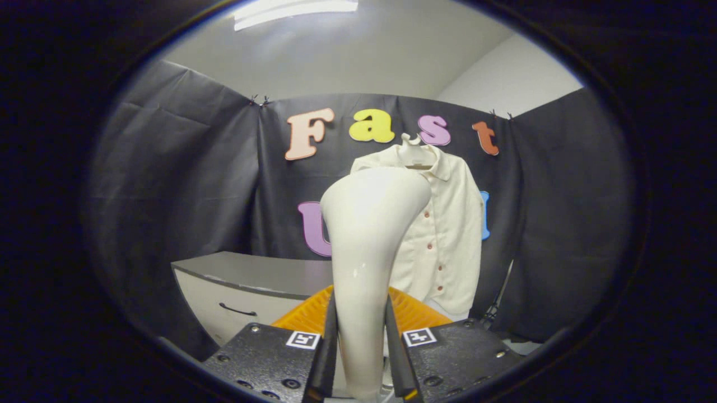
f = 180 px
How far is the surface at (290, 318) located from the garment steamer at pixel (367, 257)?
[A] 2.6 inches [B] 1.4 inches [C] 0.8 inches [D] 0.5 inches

A

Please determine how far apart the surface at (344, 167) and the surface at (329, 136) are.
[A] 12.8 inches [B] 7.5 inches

B

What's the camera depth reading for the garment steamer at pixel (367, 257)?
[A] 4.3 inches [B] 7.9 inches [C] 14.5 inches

A

